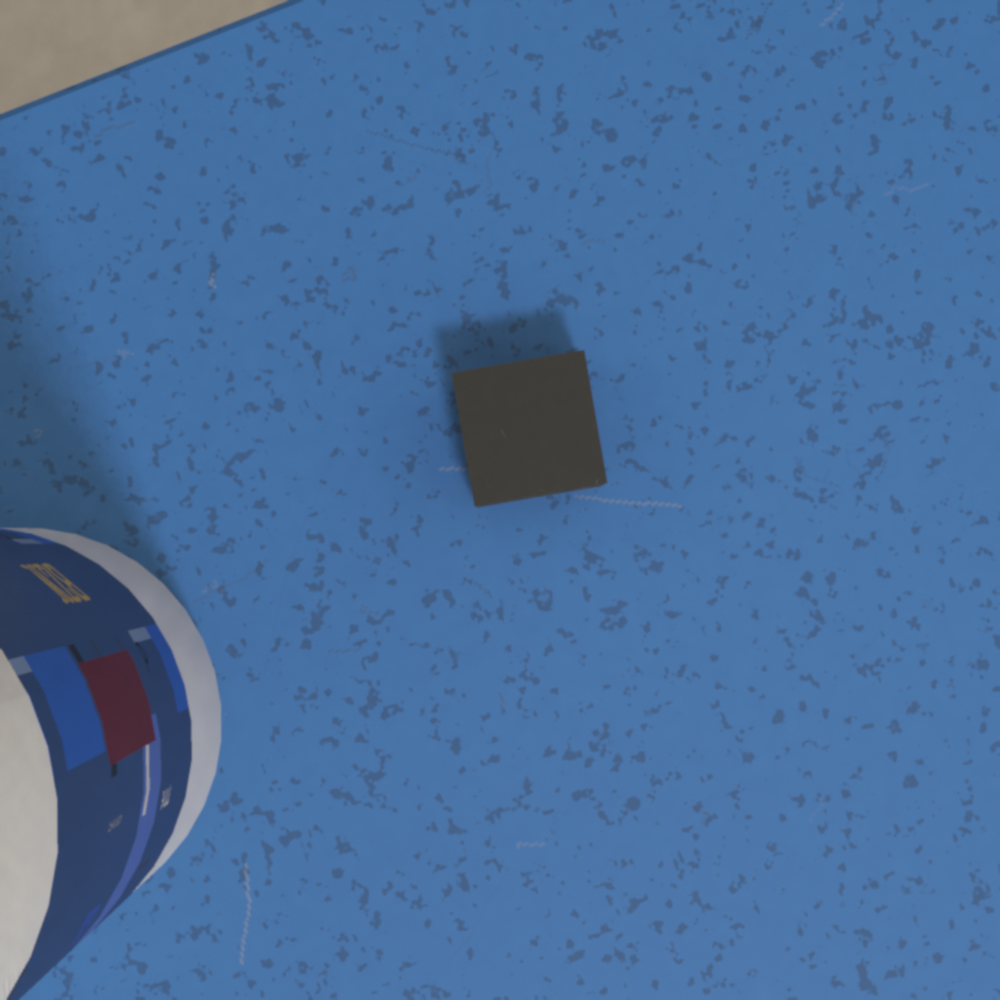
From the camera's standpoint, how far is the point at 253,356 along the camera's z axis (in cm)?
43.2

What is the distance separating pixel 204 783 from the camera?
415mm

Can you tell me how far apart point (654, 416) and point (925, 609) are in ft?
0.24

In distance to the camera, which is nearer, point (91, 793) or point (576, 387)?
point (91, 793)

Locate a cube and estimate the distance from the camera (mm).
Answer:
(529,428), 403 mm

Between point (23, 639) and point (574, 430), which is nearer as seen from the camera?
point (23, 639)

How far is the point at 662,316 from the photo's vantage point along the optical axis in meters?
0.43

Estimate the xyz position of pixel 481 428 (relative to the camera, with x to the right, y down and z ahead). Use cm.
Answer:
(-0.4, -1.5, 40.3)

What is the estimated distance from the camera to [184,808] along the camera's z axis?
395 mm

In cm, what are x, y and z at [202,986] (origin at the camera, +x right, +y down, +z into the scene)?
(-6.7, 10.9, 42.9)

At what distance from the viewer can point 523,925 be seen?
0.43 m

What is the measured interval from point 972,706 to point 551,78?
0.17 metres

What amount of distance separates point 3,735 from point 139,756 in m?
0.08

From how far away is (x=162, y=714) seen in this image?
36.2 centimetres

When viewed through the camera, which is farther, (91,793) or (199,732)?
(199,732)

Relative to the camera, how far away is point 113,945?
42.9 cm

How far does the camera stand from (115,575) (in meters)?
0.39

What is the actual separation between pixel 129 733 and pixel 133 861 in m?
0.03
